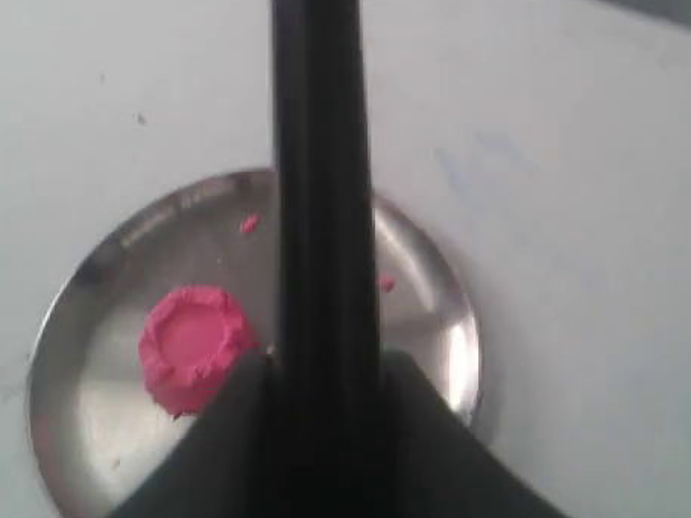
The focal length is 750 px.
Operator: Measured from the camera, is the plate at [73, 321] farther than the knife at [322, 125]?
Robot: Yes.
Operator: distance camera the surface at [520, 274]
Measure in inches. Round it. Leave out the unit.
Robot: 19
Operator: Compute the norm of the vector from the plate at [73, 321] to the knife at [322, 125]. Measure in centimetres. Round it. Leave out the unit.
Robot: 39
